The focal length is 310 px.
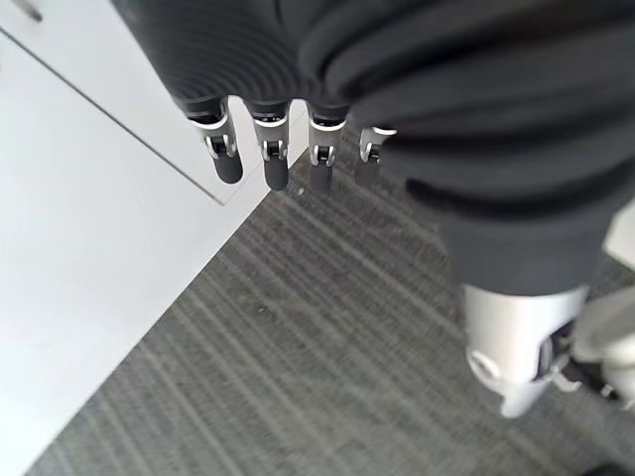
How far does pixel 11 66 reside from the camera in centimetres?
30.8

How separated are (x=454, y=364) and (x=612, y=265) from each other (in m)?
0.321

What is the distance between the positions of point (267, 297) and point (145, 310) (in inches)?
11.12

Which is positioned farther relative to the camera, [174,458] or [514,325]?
[174,458]

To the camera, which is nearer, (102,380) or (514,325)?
(514,325)

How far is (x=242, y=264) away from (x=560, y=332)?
647 mm

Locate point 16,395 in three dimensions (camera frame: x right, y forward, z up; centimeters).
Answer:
(-59.6, 59.1, -27.1)

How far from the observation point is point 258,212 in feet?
2.429

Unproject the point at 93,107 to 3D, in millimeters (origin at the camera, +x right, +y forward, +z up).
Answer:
(-287, 386, 184)

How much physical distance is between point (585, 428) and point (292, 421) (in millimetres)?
498

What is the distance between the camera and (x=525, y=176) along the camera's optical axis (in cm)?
7.3

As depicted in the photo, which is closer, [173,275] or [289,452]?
[289,452]

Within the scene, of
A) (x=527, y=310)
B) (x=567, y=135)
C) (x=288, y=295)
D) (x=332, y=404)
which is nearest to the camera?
(x=567, y=135)

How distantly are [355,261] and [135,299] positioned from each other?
47.4cm

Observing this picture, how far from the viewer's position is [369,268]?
0.641 metres

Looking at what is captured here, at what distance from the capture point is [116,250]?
1.795 feet

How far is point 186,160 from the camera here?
532mm

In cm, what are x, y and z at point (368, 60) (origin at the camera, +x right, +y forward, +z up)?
(0.9, 6.2, 3.9)

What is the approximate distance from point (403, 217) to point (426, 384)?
1.067 feet

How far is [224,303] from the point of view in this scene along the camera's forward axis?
2.327 ft

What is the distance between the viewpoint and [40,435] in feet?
2.359

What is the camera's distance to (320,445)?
0.587 m

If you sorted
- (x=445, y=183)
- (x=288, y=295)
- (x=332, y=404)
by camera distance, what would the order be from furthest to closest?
1. (x=288, y=295)
2. (x=332, y=404)
3. (x=445, y=183)
